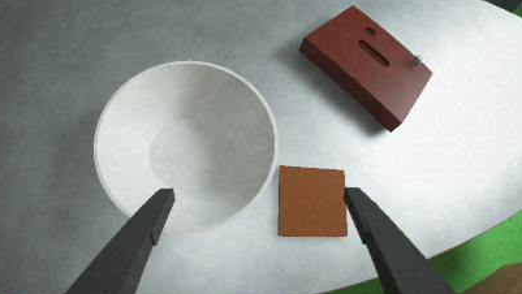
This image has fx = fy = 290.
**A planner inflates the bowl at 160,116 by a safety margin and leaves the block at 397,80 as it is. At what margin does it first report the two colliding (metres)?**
0.117 m.

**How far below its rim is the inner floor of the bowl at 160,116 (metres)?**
0.042 m.

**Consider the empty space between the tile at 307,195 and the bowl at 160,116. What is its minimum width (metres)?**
0.035 m.

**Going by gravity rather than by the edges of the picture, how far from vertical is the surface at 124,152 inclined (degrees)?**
44 deg.

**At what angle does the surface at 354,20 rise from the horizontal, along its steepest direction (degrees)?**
0 deg.

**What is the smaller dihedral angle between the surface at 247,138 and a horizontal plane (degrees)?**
46 deg.

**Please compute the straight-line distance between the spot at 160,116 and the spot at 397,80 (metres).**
0.296 m.

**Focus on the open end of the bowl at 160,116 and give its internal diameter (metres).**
0.161 m.

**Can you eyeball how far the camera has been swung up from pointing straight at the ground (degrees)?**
24 deg.

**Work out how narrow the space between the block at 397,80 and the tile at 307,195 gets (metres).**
0.090 m.

